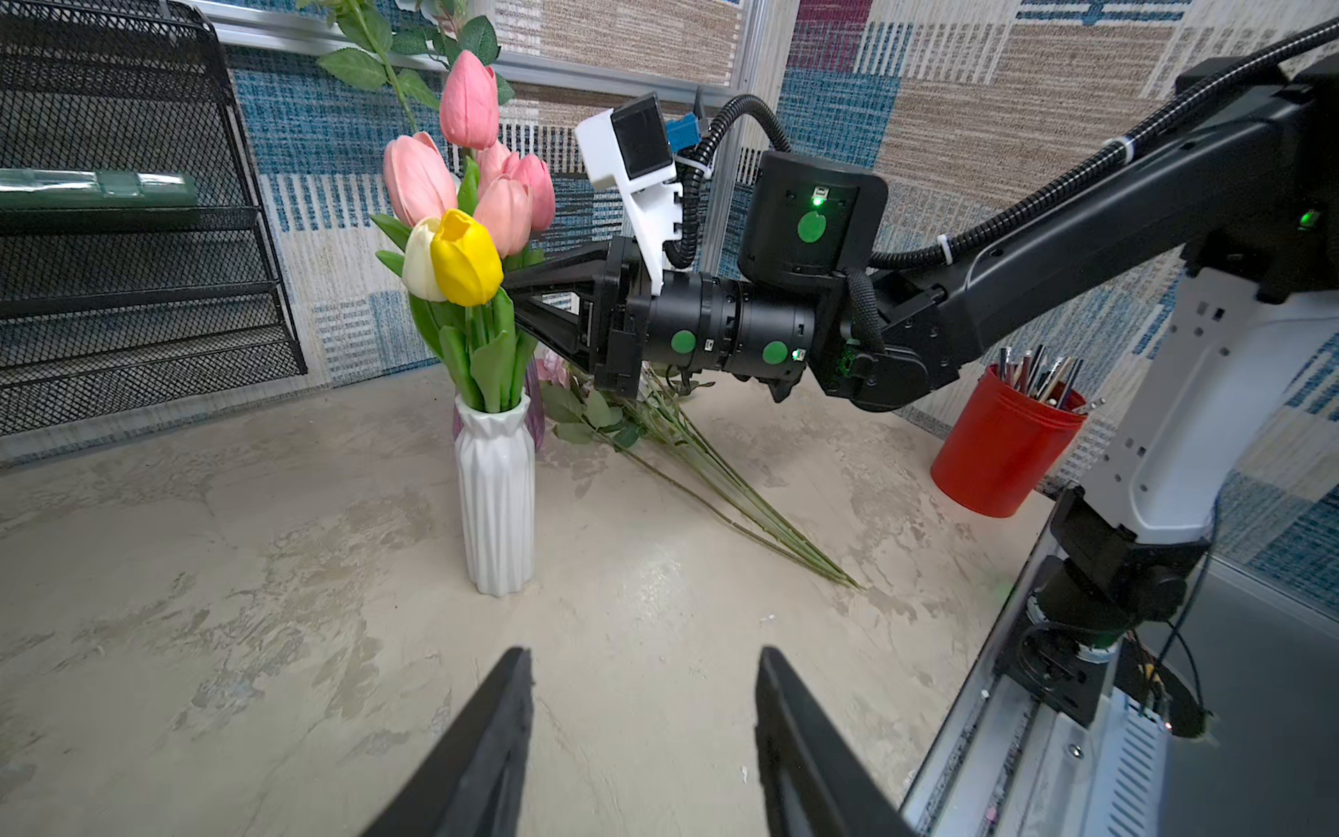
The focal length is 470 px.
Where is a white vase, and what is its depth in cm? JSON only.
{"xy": [495, 446], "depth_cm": 33.9}
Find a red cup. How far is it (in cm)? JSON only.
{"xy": [1011, 437], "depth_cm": 55.1}
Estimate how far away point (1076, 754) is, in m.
0.374
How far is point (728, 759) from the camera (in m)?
0.340
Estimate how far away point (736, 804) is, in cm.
32.0
